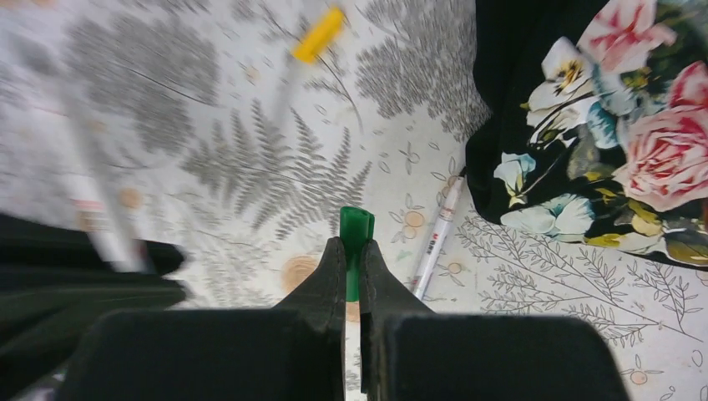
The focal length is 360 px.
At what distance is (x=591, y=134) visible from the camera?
16.6cm

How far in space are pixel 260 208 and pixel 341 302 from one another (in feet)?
0.682

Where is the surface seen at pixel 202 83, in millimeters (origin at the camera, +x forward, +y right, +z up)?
(273, -118, 93)

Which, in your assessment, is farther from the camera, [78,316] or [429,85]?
[429,85]

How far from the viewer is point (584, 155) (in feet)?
0.559

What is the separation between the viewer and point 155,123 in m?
0.291

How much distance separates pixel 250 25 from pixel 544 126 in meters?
0.204

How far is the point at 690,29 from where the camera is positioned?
0.172 metres

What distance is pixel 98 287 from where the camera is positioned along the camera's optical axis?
127mm

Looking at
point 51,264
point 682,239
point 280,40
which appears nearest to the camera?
point 51,264

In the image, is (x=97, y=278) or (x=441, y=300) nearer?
(x=97, y=278)

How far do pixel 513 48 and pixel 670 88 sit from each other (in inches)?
2.94

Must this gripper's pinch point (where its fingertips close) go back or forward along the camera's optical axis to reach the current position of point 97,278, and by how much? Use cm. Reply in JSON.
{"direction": "back", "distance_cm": 2.2}

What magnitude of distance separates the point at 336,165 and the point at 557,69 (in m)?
0.144

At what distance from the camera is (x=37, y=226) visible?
0.130m

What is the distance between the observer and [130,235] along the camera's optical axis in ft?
1.054

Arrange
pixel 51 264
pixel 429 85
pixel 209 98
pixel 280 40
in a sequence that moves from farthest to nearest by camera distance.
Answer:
pixel 209 98
pixel 280 40
pixel 429 85
pixel 51 264

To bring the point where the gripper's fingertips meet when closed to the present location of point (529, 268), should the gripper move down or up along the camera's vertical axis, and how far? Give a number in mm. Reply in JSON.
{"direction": "down", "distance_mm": 24}

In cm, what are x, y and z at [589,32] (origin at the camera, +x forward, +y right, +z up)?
(17.2, 11.2, 8.3)

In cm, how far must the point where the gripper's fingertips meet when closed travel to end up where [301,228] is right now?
13.1

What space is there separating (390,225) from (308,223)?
62 mm

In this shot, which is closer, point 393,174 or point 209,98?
point 393,174

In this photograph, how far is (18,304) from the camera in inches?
4.61

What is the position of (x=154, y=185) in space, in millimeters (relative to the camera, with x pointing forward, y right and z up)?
(304, -171, 17)

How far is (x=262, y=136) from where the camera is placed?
0.268 meters

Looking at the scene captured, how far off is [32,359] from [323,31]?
0.723ft

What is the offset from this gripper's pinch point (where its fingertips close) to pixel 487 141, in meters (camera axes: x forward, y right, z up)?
(0.059, 0.076, 0.054)
